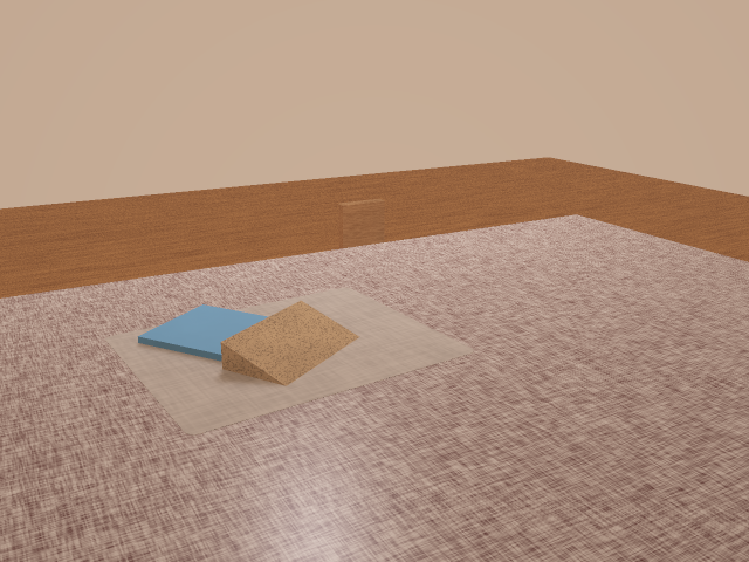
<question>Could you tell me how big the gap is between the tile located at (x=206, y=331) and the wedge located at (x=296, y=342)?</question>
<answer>0.4 inches</answer>
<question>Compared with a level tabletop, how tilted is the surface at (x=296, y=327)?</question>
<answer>21°</answer>
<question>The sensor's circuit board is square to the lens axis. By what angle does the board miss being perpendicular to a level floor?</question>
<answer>18°</answer>
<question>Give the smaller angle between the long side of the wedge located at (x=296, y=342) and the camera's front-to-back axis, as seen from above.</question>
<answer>29°</answer>
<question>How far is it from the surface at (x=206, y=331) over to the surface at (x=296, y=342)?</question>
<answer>4.3 inches</answer>
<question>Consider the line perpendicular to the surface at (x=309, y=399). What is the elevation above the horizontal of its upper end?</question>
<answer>89°</answer>
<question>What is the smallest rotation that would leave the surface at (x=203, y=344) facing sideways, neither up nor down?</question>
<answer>88°</answer>
